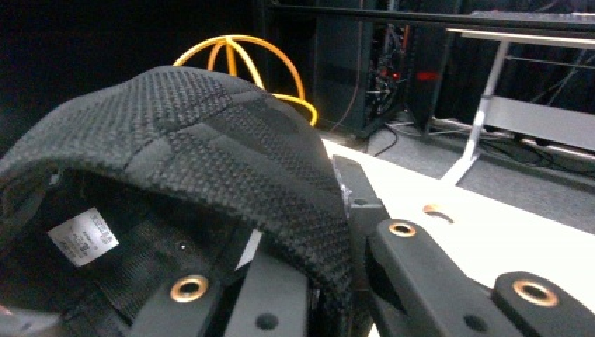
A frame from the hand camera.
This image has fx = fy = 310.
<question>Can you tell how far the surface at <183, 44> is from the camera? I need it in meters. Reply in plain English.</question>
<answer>Measured from the camera, the surface at <183, 44> is 1.3 m away.</answer>
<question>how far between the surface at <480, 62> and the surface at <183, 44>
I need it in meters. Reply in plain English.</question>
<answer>Going straight from the surface at <480, 62> to the surface at <183, 44> covers 1.6 m.</answer>
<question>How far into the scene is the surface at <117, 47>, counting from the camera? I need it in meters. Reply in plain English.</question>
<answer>Looking through the camera, the surface at <117, 47> is about 1.1 m away.</answer>
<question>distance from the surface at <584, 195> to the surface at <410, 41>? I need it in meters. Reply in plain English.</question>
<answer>The distance from the surface at <584, 195> to the surface at <410, 41> is 1.2 m.</answer>
